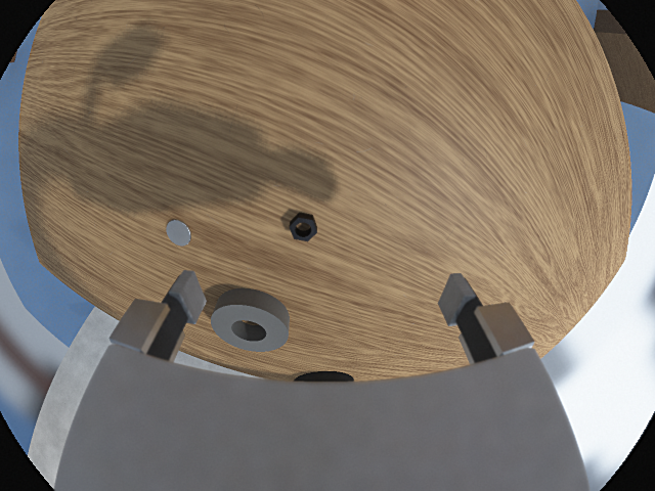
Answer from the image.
Input: What's the distance to the nut at (302, 233) from the camera position? (Unit: centimetres)
Output: 15.0 centimeters
Input: From the camera's point of view, is the coin at (178, 232) more than 21 centimeters away? Yes or no?
Output: no
Input: What is the depth value of the spot at (220, 67)? (Unit: centimetres)
Output: 9.1 centimeters
